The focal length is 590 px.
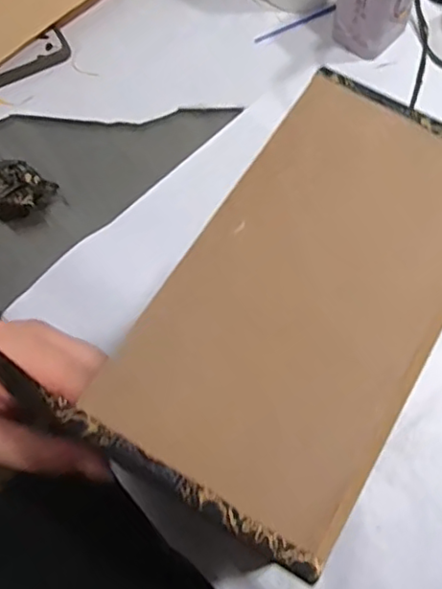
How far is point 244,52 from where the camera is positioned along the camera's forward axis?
2.025ft

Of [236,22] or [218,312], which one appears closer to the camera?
[218,312]

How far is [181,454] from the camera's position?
8.81 inches

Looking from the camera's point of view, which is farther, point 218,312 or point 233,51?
point 233,51

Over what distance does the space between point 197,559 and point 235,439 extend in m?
0.272

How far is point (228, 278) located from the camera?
248mm

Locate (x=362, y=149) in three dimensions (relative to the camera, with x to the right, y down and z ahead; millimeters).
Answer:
(65, -66, 264)

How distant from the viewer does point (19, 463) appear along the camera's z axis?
0.301 meters

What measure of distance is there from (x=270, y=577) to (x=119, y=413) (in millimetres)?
273

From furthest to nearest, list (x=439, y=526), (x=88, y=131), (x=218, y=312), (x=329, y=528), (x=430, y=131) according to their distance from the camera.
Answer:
(x=88, y=131) → (x=439, y=526) → (x=430, y=131) → (x=218, y=312) → (x=329, y=528)

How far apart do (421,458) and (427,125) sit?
0.969 ft

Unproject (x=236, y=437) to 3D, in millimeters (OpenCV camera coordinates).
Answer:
(6, 54, 225)

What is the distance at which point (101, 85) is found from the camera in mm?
621

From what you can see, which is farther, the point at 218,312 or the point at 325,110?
the point at 325,110

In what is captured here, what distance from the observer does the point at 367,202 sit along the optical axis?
10.02 inches

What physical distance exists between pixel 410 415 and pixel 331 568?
5.30 inches

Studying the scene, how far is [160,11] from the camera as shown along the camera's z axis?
65.1 centimetres

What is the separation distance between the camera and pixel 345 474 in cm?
21.4

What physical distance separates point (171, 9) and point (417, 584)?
0.606 metres

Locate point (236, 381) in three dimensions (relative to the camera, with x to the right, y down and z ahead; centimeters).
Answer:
(0.7, 3.4, 23.4)

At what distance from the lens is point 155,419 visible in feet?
0.751

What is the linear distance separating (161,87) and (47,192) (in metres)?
0.156

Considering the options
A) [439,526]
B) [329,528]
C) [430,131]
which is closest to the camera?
[329,528]
